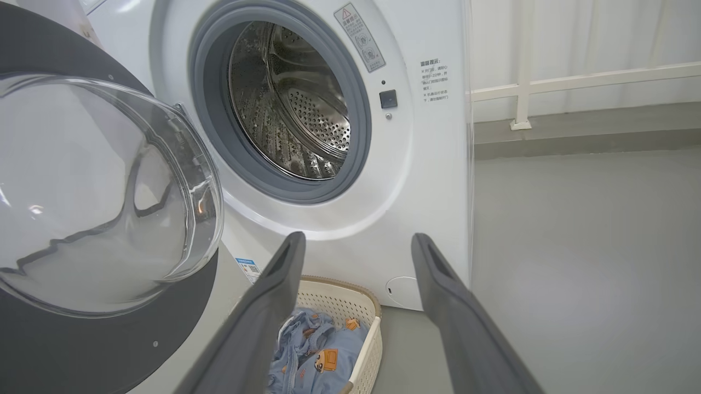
**How much distance separates the camera from the blue sticker @ (250, 268)? Measure in cm. Tell me briefly.**
69.9 centimeters, roughly.

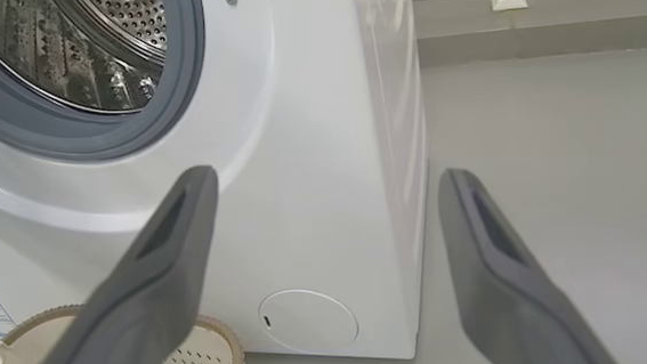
**How much distance separates the camera from the surface at (9, 71)? Measure in cm. Tell me briefly.**
56.7 centimeters, roughly.

